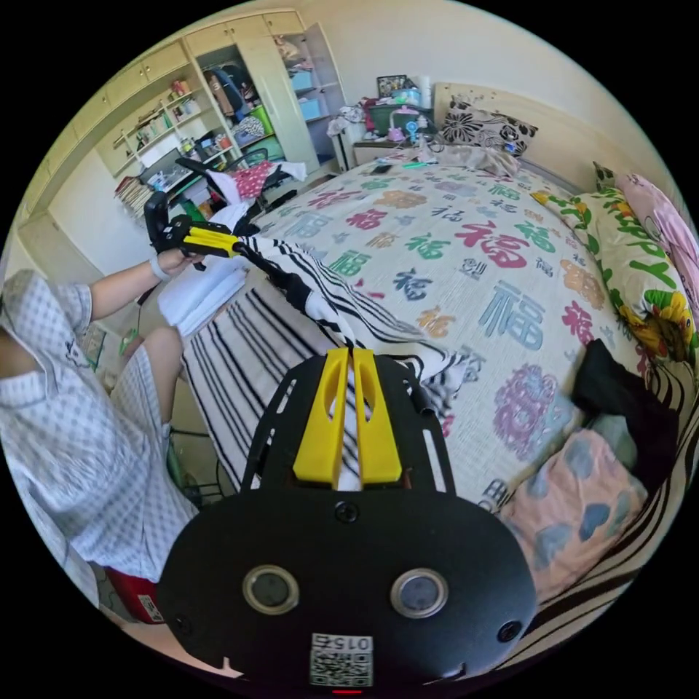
distance from camera to the spot at pixel <424, 227> (centimeters)? Tell me briefly. -> Somewhere near 50.6 centimetres.
Of the spot at pixel <417, 316> and the spot at pixel <395, 436>, which has the smaller depth? Answer in a sentence. -> The spot at pixel <395, 436> is closer to the camera.
I want to know how far the spot at pixel <449, 301> is from the camera. Measure in centimeters. Tell me briefly. -> Close to 38.3 centimetres.
